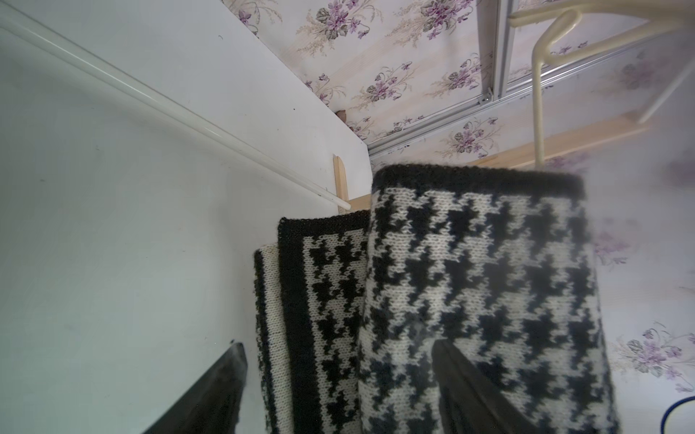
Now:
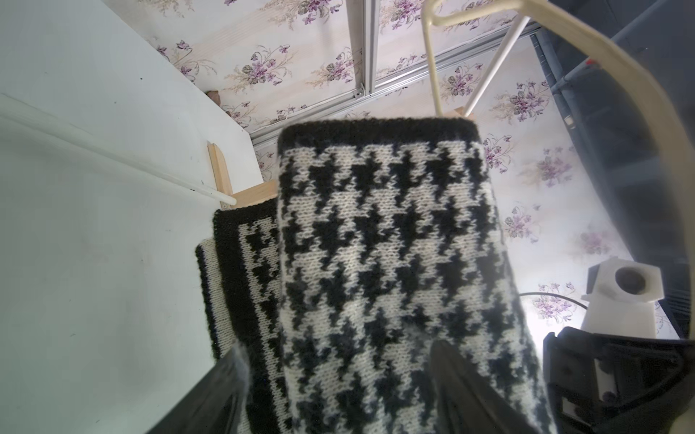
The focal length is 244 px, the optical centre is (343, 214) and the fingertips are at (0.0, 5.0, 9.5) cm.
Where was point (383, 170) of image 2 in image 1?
[480, 219]
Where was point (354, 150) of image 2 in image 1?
[453, 196]
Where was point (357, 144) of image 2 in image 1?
[456, 190]
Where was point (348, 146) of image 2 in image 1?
[447, 191]
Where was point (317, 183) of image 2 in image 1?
[414, 223]
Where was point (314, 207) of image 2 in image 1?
[408, 245]
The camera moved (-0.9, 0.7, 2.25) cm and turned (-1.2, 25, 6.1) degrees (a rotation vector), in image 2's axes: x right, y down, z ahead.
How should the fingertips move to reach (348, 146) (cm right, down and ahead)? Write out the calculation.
Match in image 1: (447, 191)
Lens distortion: small, but non-square pixels can throw off triangulation
Depth by eye: about 11.2 cm
Right of the camera: about 0.2 cm
Down from the camera: about -2.9 cm
From the fingertips = (right, down, depth) - fingertips = (0.2, -2.9, 11.2) - (0.0, 5.0, 9.5) = (0.2, -7.9, 1.7) cm
Would closing now pinch that exact spot? no
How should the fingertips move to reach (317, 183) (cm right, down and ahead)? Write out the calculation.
Match in image 1: (414, 223)
Lens distortion: small, but non-square pixels can throw off triangulation
Depth by eye: about 10.7 cm
Right of the camera = (x - centre x) * depth / focal length = (317 - 343) * 10.7 / 244 = -1.1 cm
Down from the camera = (y - centre y) * depth / focal length = (183 - 214) * 10.7 / 244 = -1.4 cm
From the fingertips = (right, down, depth) - fingertips = (-1.1, -1.4, 10.7) - (0.0, 5.0, 9.5) = (-1.1, -6.4, 1.2) cm
Would closing now pinch that exact spot? no
